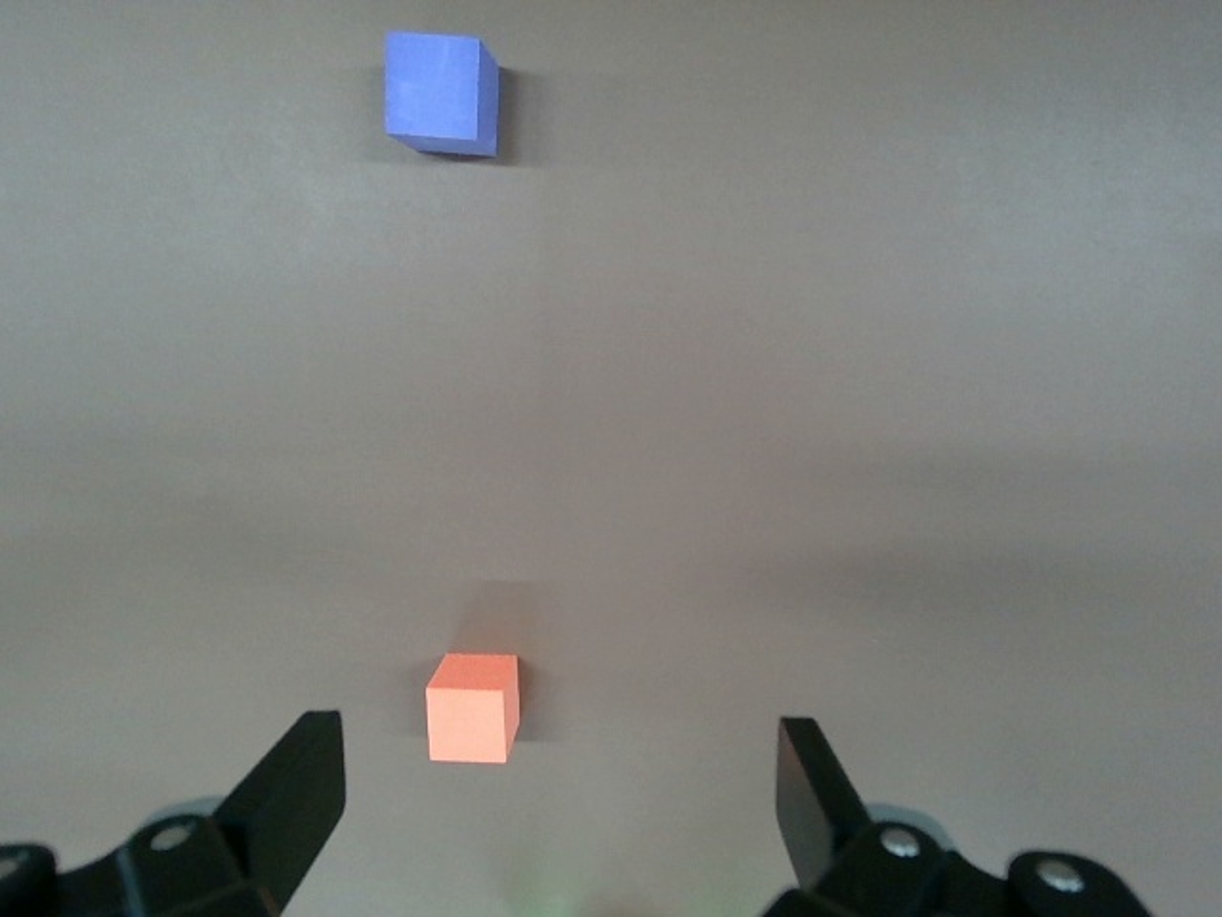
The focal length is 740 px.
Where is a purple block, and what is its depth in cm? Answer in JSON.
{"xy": [440, 90], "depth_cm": 45.9}
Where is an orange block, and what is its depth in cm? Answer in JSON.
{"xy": [474, 705], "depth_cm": 56.3}
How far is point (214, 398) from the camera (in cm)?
57.5
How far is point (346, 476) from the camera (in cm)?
58.5
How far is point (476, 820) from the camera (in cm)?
65.4
